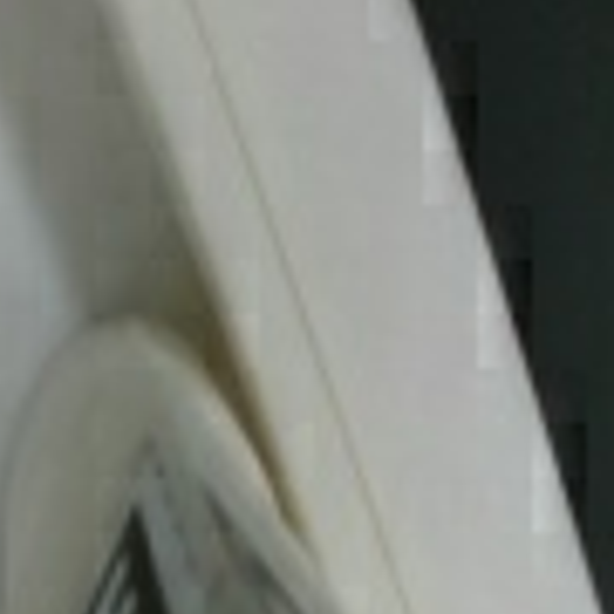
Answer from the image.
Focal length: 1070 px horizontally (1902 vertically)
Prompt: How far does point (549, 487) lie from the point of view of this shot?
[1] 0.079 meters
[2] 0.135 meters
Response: 2

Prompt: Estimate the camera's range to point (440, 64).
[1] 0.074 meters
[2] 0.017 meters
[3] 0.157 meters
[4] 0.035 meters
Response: 3

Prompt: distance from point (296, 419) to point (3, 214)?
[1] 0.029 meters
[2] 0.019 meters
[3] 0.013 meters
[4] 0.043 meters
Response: 4

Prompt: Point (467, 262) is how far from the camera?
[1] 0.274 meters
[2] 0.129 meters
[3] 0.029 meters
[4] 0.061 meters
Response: 2

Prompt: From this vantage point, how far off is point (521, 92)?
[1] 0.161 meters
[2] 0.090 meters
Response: 1

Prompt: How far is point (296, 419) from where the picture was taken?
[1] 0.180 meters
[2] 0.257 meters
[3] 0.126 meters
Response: 3

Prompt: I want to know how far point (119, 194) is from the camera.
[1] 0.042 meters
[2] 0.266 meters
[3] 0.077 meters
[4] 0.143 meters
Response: 4

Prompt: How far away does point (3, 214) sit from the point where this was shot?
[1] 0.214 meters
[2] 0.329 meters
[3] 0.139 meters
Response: 3

